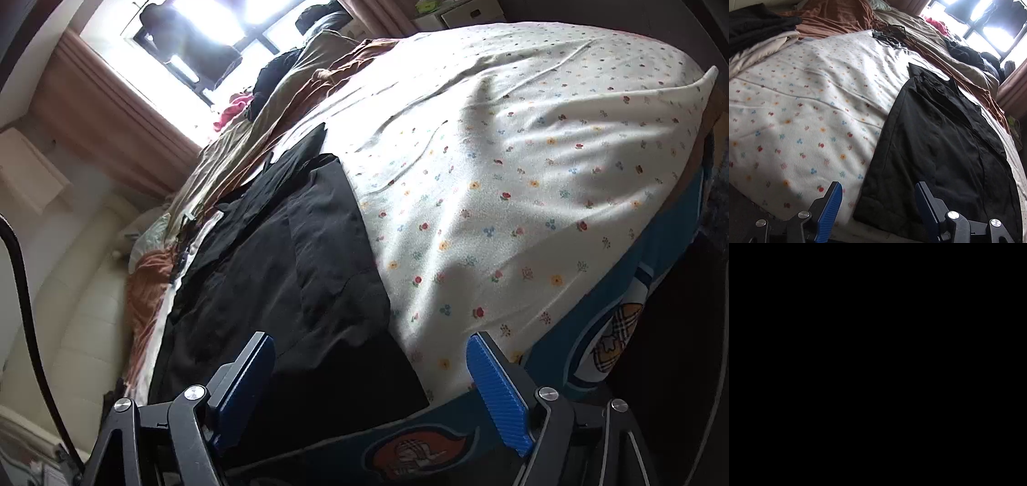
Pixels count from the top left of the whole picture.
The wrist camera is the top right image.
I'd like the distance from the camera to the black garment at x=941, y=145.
approx. 28.4 cm
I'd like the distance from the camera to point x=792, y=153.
approx. 15.3 cm
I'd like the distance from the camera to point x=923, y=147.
approx. 25.4 cm
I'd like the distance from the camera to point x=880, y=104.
approx. 29.3 cm
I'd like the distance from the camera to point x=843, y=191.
approx. 15.6 cm
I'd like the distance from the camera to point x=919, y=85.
approx. 43.8 cm
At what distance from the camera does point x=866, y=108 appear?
approx. 27.3 cm
